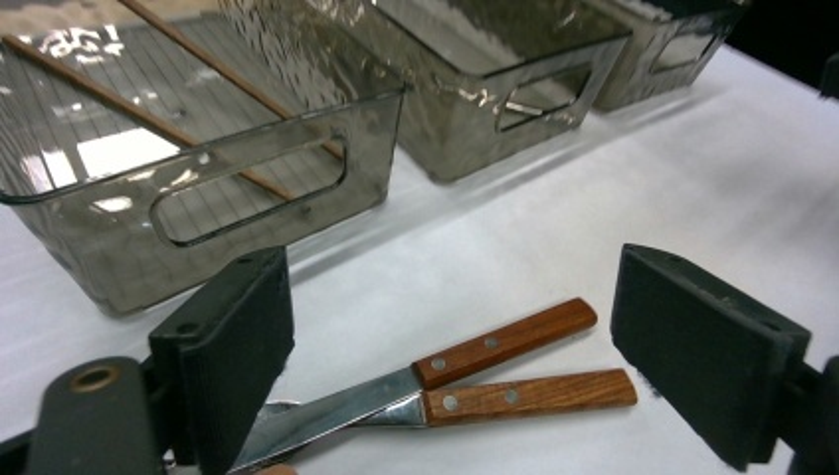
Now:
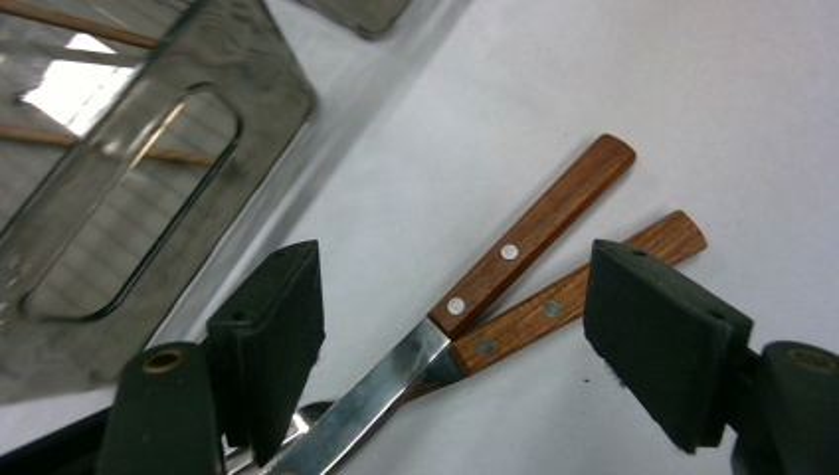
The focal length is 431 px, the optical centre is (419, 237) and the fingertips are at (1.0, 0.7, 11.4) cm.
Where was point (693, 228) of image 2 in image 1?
[629, 382]
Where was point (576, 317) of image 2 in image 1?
[528, 411]
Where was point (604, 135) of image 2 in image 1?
[578, 298]
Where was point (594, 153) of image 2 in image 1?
[568, 306]
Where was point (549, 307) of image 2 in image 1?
[509, 395]
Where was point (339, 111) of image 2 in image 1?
[397, 213]
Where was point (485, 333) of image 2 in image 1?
[453, 393]
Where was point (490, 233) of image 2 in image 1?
[478, 330]
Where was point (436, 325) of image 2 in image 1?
[415, 373]
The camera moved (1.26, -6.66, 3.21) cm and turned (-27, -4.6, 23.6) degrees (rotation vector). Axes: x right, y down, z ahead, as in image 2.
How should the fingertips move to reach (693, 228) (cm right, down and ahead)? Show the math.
Match in image 1: (629, 382)
Lens distortion: small
With the camera's turn undone = (629, 382) rotated by (27, 4.6, -23.6) degrees = (674, 72)
Shift in y = 72 − 228 = -156 px
Pixels from centre = 72 − 237 = -165 px
Depth = (focal length × move down − pixels from centre × move ahead) ÷ shift = (431 × (-6.66) − (-165) × 3.21) ÷ (-156) = (-2870.46 − (-529.65)) ÷ (-156) = -2340.81 ÷ (-156) = 15.0 cm
Right of the camera = (x − centre x) × depth ÷ focal length = (693 − 419) × 15.0 ÷ 431 = 9.5 cm
Down from the camera = (y − centre y) × depth ÷ focal length = (228 − 237) × 15.0 ÷ 431 = -0.3 cm
From the fingertips = (right, down, depth) − fingertips = (9.5, -0.3, 15.0) − (1.0, 0.7, 11.4) = (8.5, -1.0, 3.6) cm
Between the fingers? no
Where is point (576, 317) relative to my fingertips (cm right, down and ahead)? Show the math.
Match in image 1: (528, 411)
Lens distortion: small
With the camera's turn undone = (528, 411) rotated by (27, 4.6, -23.6) degrees = (578, 143)
Shift in y = 143 − 317 = -174 px
Pixels from centre = 143 − 237 = -94 px
Depth = (focal length × move down − pixels from centre × move ahead) ÷ shift = (431 × (-6.66) − (-94) × 3.21) ÷ (-174) = (-2870.46 − (-301.74)) ÷ (-174) = -2568.72 ÷ (-174) = 14.8 cm
Right of the camera = (x − centre x) × depth ÷ focal length = (576 − 419) × 14.8 ÷ 431 = 5.4 cm
Down from the camera = (y − centre y) × depth ÷ focal length = (317 − 237) × 14.8 ÷ 431 = 2.7 cm
From the fingertips = (right, down, depth) − fingertips = (5.4, 2.7, 14.8) − (1.0, 0.7, 11.4) = (4.4, 2.0, 3.4) cm
Between the fingers? no
